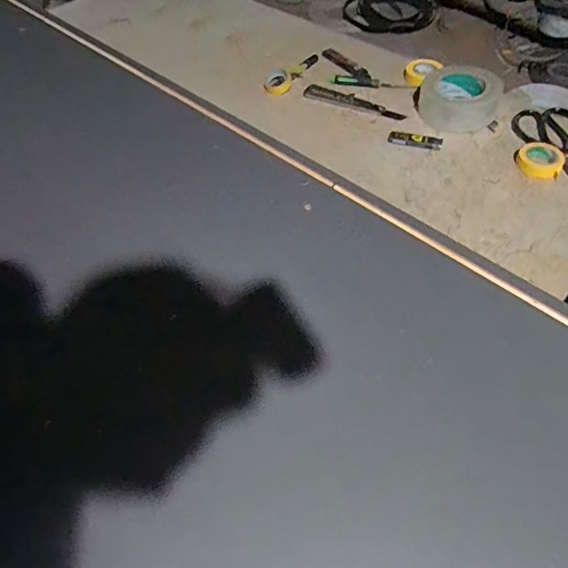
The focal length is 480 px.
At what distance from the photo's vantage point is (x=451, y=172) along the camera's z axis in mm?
718

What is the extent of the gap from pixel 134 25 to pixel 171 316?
0.953 metres

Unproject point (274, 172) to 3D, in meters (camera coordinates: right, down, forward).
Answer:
(-0.013, -0.161, 0.693)

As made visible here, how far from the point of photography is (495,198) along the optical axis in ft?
2.228

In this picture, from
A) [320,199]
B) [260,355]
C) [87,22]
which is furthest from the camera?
[87,22]

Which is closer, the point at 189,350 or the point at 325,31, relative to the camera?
the point at 189,350

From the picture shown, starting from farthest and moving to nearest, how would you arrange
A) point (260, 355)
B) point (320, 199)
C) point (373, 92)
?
point (373, 92)
point (320, 199)
point (260, 355)

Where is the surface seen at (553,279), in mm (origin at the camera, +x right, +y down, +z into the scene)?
(334, -6, 596)

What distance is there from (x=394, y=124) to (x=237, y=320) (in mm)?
455

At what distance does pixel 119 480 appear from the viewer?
519 mm

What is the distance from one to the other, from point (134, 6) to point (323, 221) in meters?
0.866

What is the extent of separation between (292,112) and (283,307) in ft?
1.371

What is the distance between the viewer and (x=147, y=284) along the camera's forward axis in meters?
0.585

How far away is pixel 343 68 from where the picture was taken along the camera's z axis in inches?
35.35

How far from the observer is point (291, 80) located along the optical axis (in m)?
0.878

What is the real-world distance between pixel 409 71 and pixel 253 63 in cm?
34.5

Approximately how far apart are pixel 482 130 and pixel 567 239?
245mm

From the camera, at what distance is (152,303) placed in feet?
1.897

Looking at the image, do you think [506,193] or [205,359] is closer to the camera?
[205,359]

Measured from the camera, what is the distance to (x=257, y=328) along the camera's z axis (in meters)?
0.561

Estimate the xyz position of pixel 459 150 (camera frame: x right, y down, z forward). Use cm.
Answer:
(27.4, -20.9, 75.1)

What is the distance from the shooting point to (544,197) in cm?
67.8
